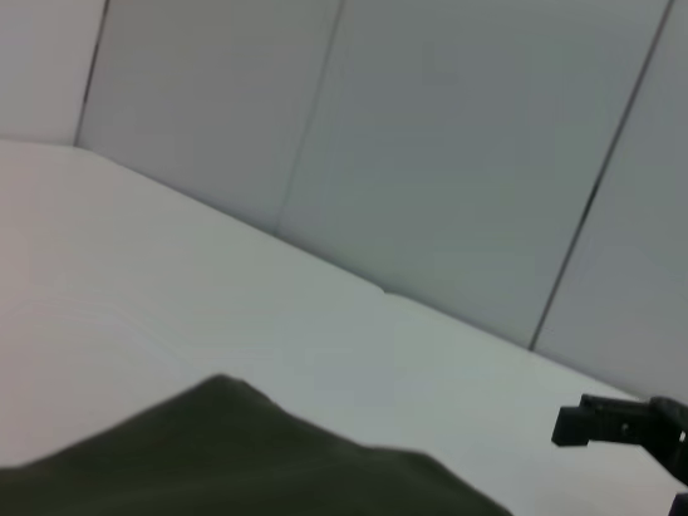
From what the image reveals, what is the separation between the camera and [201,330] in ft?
2.07

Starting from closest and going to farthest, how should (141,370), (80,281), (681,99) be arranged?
1. (141,370)
2. (80,281)
3. (681,99)

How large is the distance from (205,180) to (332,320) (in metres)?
0.43

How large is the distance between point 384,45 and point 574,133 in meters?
0.26

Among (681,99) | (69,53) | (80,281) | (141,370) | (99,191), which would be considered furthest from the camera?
(69,53)

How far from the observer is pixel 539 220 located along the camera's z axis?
86.2 cm

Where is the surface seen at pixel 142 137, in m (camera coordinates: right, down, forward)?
(-0.301, -0.180, 1.153)

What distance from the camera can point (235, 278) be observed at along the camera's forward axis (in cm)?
80.1

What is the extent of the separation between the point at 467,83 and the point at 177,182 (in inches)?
18.07

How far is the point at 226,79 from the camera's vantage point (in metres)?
1.07

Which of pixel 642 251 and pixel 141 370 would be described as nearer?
pixel 141 370

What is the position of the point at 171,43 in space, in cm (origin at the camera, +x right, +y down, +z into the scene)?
(-24.9, -31.0, 111.6)

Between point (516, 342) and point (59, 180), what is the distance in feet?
1.96

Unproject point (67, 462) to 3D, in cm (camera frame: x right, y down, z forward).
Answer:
(-14.0, 10.4, 38.9)

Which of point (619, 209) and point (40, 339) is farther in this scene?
point (619, 209)

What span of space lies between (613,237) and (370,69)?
1.171 feet

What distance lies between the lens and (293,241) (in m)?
1.03

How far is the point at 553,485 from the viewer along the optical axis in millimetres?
545

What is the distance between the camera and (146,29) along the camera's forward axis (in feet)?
3.73

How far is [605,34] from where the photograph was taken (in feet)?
2.68

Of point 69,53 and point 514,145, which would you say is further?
point 69,53

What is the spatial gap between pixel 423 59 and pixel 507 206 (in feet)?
0.67

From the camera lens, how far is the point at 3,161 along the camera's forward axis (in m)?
0.98
